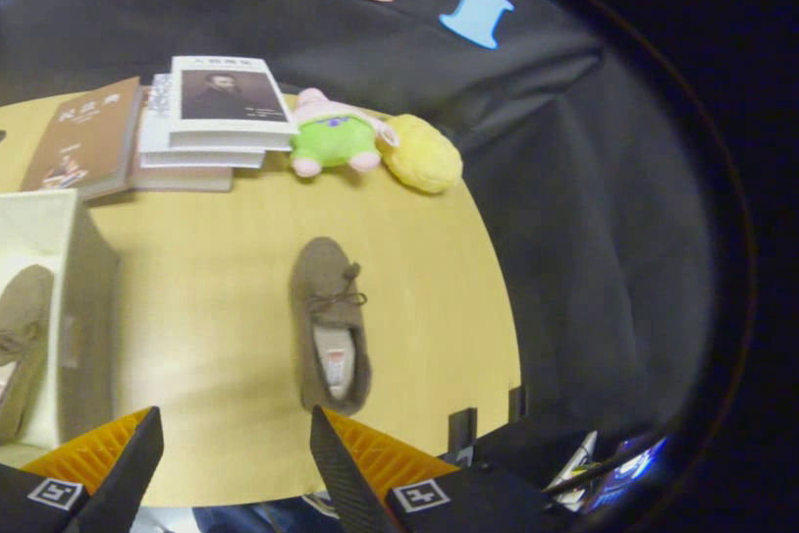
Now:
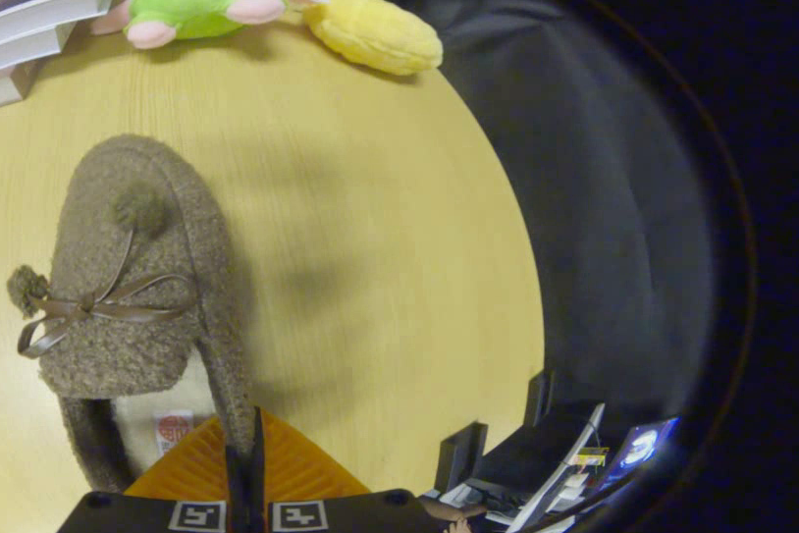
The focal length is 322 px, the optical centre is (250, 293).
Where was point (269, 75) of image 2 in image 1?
[361, 198]
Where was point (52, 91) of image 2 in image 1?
[245, 190]
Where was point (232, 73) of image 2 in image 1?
[343, 196]
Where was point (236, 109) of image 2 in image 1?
[347, 223]
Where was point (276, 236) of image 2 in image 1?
[368, 294]
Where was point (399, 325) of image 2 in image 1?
[423, 342]
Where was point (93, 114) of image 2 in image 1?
[275, 214]
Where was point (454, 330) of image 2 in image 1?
[453, 349]
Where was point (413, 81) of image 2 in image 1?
[442, 194]
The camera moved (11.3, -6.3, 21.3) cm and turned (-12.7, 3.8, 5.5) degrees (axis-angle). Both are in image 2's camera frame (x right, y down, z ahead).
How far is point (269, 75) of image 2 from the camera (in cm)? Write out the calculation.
Same point in image 1: (361, 198)
Lens distortion: too large to triangulate
Estimated depth ≈ 23.6 cm
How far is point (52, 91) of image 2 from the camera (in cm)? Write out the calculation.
Same point in image 1: (245, 190)
Lens distortion: too large to triangulate
Estimated depth ≈ 18.6 cm
